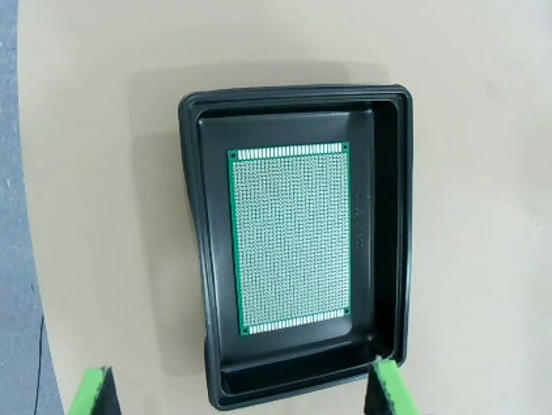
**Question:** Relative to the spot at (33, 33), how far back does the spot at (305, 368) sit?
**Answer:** 7.6 centimeters

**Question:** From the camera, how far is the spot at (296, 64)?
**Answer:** 28.1 centimeters

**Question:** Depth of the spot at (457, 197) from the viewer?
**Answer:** 34.1 centimeters

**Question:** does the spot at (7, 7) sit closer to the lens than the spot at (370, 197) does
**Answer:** no

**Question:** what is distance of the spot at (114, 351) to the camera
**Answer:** 27.3 centimeters

